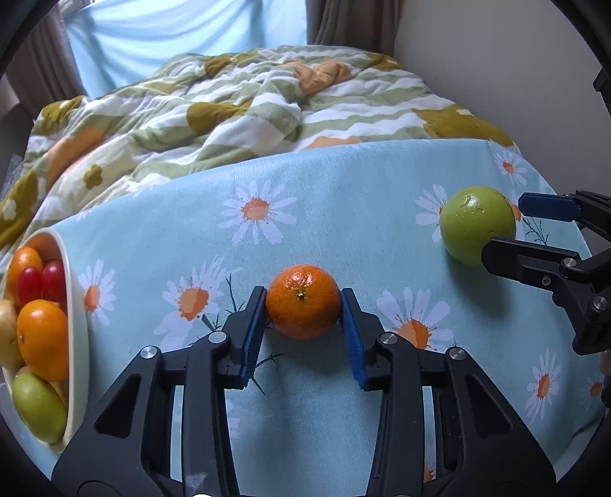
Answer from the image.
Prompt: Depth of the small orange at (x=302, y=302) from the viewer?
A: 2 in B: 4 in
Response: B

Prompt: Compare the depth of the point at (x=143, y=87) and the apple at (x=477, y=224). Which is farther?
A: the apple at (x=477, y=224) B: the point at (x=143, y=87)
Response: B

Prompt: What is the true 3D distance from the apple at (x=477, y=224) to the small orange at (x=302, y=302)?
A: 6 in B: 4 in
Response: B

